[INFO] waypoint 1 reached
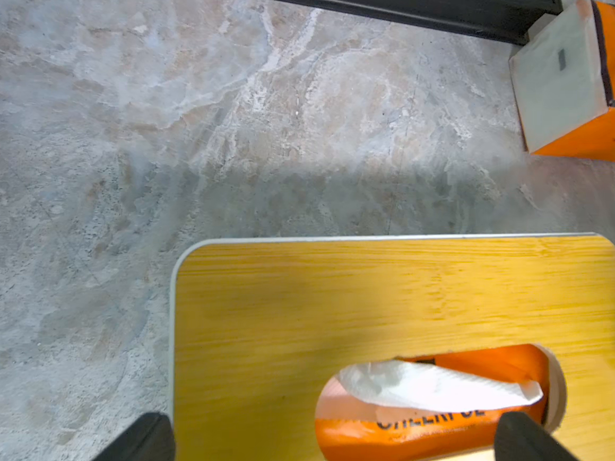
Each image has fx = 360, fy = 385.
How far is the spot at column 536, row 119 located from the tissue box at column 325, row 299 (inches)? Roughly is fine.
about 10 inches

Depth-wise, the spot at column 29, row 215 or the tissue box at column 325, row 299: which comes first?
the tissue box at column 325, row 299

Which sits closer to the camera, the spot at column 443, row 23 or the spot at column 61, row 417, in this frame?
the spot at column 61, row 417

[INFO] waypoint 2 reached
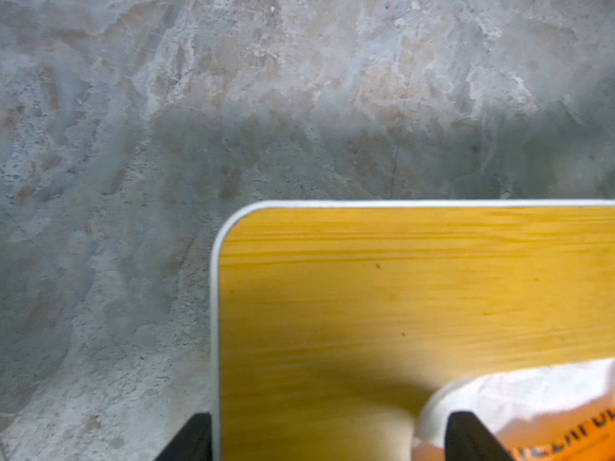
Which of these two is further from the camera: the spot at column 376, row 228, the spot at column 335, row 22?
the spot at column 335, row 22

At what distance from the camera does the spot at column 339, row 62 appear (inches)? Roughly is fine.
about 8 inches

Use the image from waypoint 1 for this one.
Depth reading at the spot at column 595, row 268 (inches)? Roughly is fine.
about 7 inches

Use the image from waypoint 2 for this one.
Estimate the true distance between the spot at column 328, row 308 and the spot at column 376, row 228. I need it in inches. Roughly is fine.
about 1 inch

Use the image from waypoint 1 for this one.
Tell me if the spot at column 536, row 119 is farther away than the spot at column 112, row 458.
yes

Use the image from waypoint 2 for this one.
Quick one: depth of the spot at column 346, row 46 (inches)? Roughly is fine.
about 8 inches

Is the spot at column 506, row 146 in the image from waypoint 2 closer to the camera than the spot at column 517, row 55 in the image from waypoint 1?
yes

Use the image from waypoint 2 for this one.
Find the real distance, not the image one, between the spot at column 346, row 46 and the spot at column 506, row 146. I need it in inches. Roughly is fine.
about 4 inches

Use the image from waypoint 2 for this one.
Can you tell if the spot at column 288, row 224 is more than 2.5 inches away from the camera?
yes

